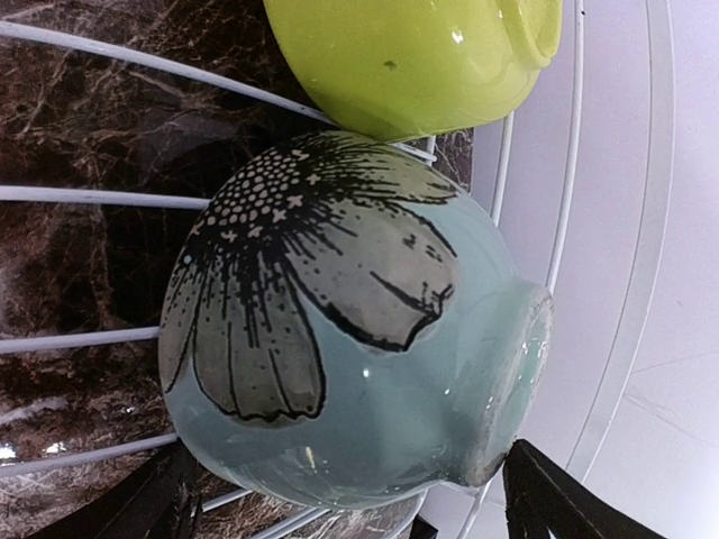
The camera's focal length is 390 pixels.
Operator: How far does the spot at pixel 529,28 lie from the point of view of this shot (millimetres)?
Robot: I'd estimate 80 mm.
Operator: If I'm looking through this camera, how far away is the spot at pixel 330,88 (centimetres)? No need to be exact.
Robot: Around 9 cm.
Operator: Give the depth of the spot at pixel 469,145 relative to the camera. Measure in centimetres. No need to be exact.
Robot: It's 22 cm away.
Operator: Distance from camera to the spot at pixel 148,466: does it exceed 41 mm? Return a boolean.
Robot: true
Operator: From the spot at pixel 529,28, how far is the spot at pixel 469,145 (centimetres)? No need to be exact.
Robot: Around 15 cm.
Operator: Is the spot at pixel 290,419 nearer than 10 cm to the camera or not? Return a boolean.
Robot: true
